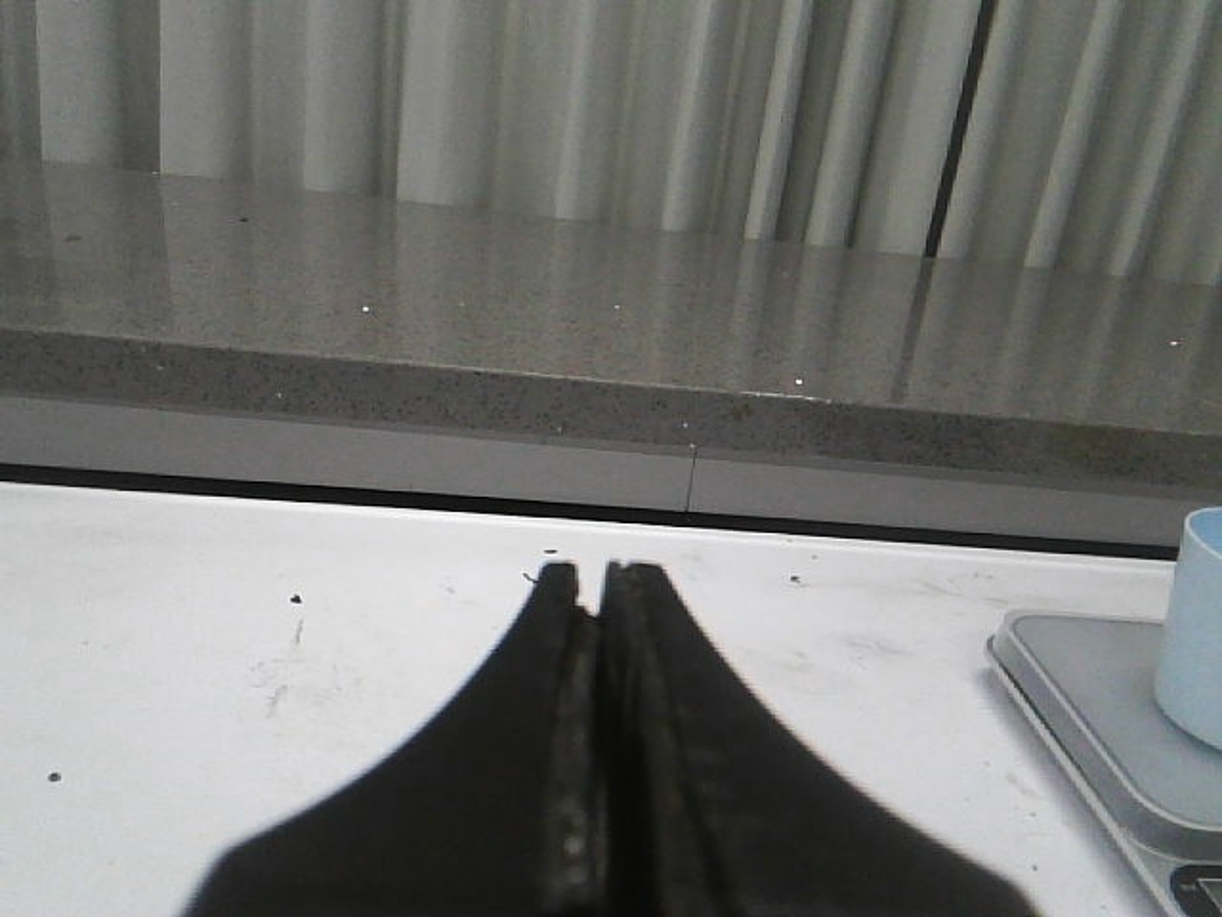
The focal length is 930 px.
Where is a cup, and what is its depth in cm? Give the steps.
Position in the image: (1190, 660)
Edges: (1188, 516), (1188, 730)
Size in pixels = 730 − 516 = 214 px
True size ≈ 8.8 cm
Distance from the camera = focal length × true size ÷ size in pixels = 930 × 8.8 ÷ 214 = 38.2 cm
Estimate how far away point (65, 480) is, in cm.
58.1
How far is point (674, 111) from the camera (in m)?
1.16
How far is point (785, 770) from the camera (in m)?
0.07
